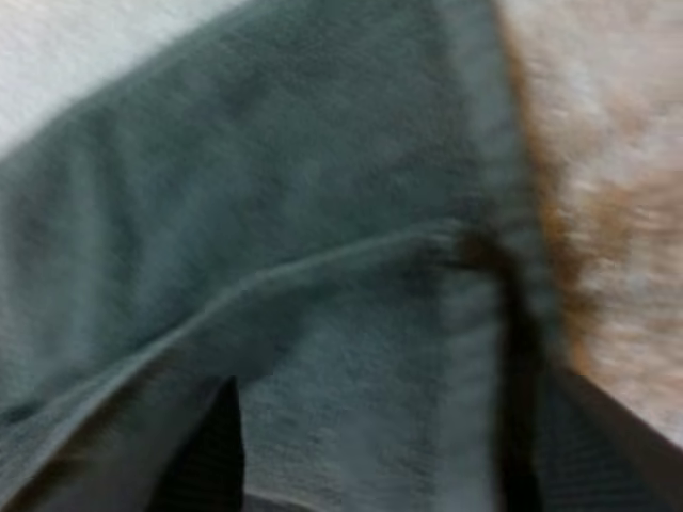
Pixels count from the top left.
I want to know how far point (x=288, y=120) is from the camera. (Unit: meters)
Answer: 0.202 m
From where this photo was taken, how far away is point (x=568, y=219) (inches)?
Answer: 6.5 in
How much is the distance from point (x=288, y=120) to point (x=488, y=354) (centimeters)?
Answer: 10.0 cm
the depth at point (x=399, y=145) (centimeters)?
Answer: 18.5 cm
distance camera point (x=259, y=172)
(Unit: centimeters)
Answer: 16.4 cm
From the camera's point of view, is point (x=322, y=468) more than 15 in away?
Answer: no
